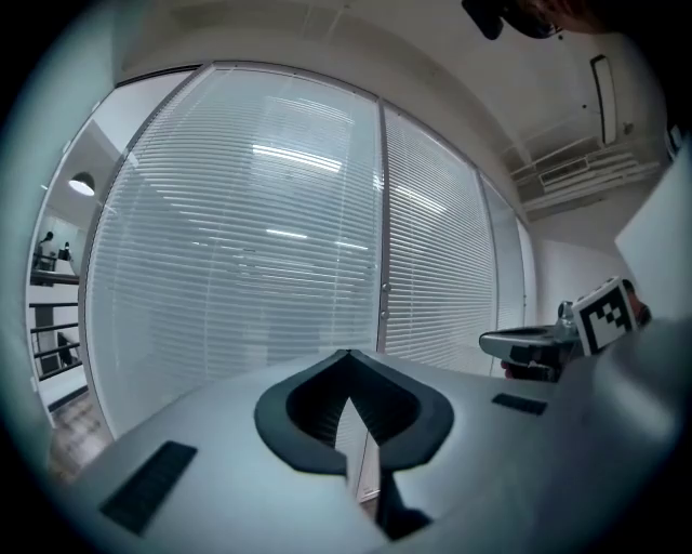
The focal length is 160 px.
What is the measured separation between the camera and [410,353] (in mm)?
571

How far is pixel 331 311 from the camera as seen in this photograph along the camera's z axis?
1.589 feet

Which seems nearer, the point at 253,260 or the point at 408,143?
the point at 253,260

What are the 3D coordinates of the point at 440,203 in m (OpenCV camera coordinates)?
(0.477, -0.365, 0.733)

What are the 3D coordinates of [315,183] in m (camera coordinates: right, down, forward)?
(-0.108, -0.307, 0.498)

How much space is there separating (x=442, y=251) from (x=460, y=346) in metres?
0.493

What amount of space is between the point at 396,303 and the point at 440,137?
123.9cm

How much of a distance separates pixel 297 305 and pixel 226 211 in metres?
0.346

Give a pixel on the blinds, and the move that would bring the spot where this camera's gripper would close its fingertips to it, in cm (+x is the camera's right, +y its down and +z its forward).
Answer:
[250, 250], offset (-27.8, -12.2, 30.2)

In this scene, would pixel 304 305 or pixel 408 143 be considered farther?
pixel 408 143

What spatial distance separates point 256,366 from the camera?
0.388 metres

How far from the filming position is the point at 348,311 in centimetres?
50.4

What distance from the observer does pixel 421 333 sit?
599 millimetres

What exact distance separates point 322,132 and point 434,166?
2.114 ft

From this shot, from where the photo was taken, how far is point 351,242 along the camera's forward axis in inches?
20.84

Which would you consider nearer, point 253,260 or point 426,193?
point 253,260

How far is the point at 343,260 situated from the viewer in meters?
0.513

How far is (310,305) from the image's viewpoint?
463mm
